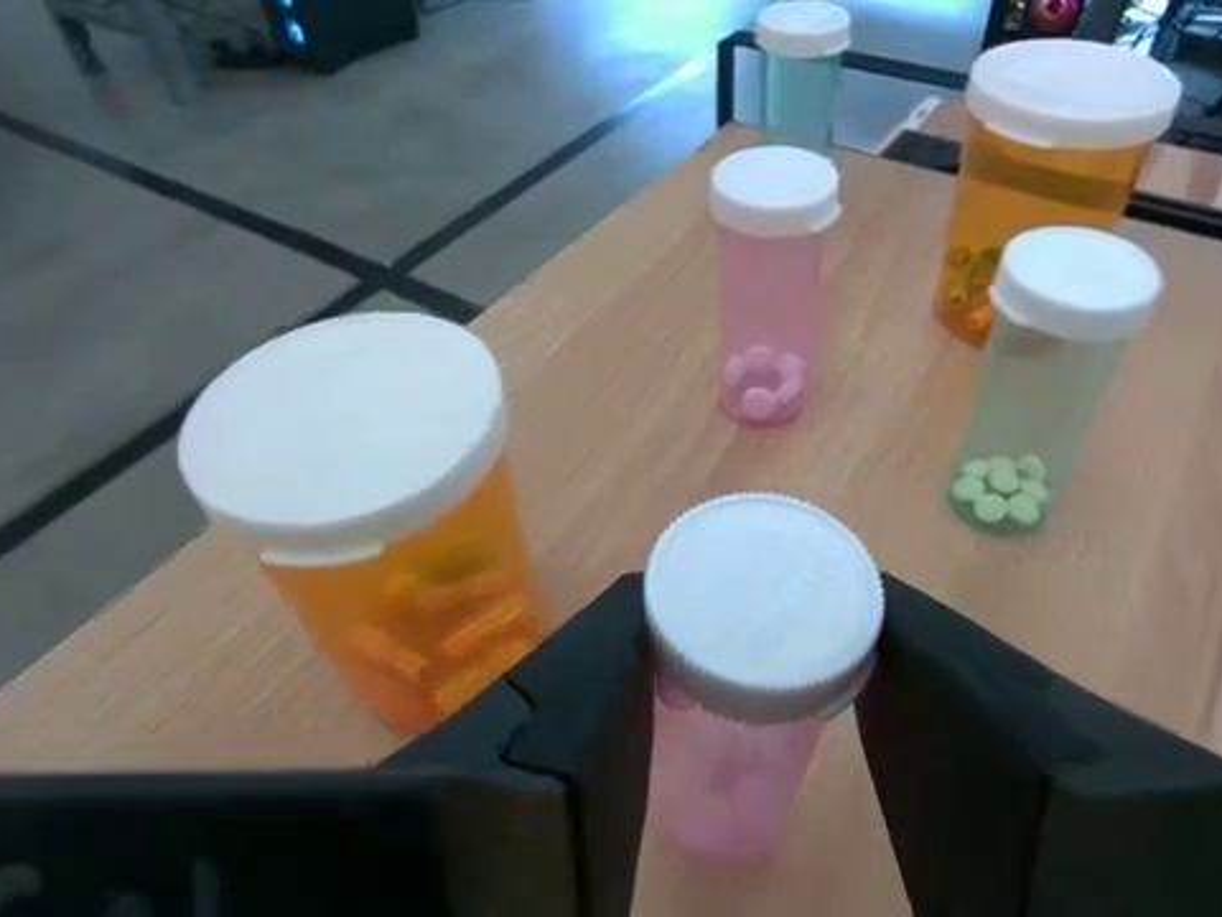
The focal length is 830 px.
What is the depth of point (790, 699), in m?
0.085
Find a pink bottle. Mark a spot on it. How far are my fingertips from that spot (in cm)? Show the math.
Where the fingertips would meet: pixel (749, 610), depth ≈ 11.0 cm
Pink bottle: pixel (762, 597), depth ≈ 9.1 cm
Forward = object depth − fingertip depth = 9.1 − 11.0 = -1.9 cm
Right of the fingertips ≈ 0.0 cm
Down from the fingertips ≈ -0.5 cm
Distance = √(forward² + right² + down²) = √((-1.9)² + 0.0² + (-0.5)²) = 2.0 cm
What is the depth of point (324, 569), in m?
0.111
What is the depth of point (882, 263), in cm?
25.3
